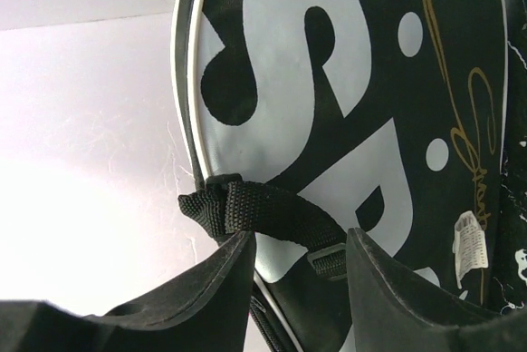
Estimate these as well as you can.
1. Determine whether the black webbing strap at column 235, row 205 is positioned to the right of the gripper in the frame.
No.
2. Determine whether the bag at column 340, row 59 is positioned to the right of the gripper in the frame.
Yes.
3. Does the TCP fall short of the bag at column 340, row 59 after 3.2 centimetres along its heading?
Yes.
4. Compute the distance along the gripper's forward axis from the finger tips to the black webbing strap at column 235, row 205. In cm, please. Round it. Don't use digits.
One centimetre.
